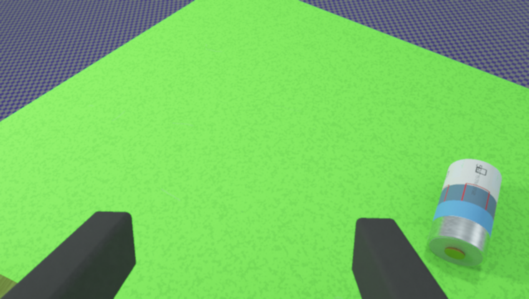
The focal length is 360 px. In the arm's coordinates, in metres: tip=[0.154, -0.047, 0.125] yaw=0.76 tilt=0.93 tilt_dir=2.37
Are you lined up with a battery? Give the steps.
Battery: pixel (465, 213)
Where the gripper would land if it went straight down: (257, 296)
Gap right in the picture ≈ 0.101 m
Gap up in the picture ≈ 0.032 m
Picture right, in the arm's axes = (cos(yaw), sin(yaw)) = (cos(0.76), sin(0.76)) = (0.725, 0.689)
Picture up, in the arm's axes = (-sin(yaw), cos(yaw)) = (-0.689, 0.725)
Move = gap right * picture right + gap up * picture up = 0.101 * (0.725, 0.689) + 0.032 * (-0.689, 0.725) = (0.051, 0.093) m
Target = tip + move = (0.154, -0.047) + (0.051, 0.093) = (0.205, 0.046) m
Distance to move = sqrt(0.051^2 + 0.093^2) = 0.106 m
Lined up (within 0.02 m)? 0.106 >= 0.02, so no
